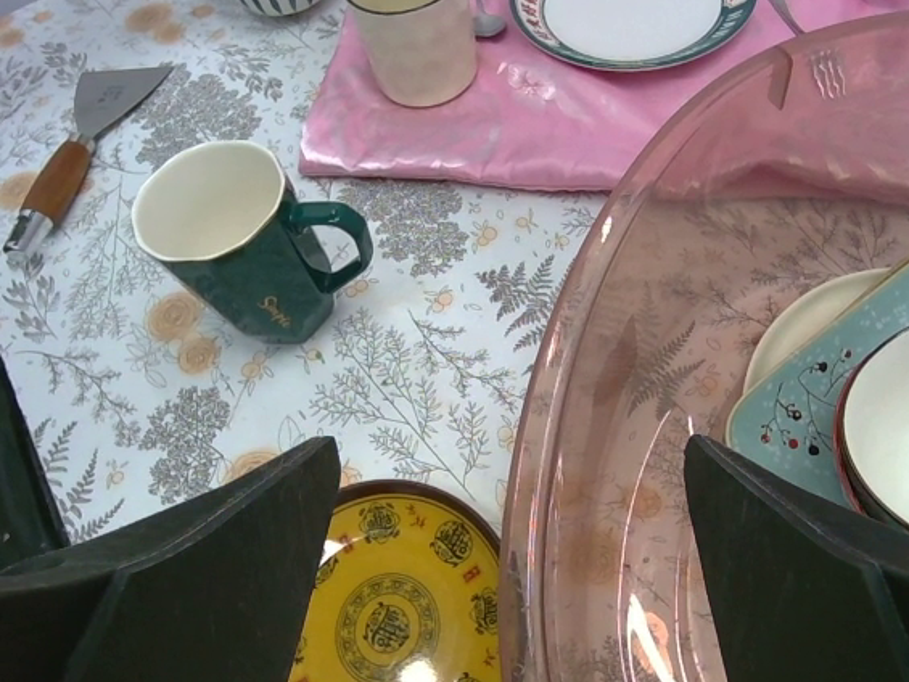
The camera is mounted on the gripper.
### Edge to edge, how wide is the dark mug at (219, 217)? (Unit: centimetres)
7.8 centimetres

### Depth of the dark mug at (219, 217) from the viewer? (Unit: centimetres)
33.7 centimetres

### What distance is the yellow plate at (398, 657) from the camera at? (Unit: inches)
12.4 inches

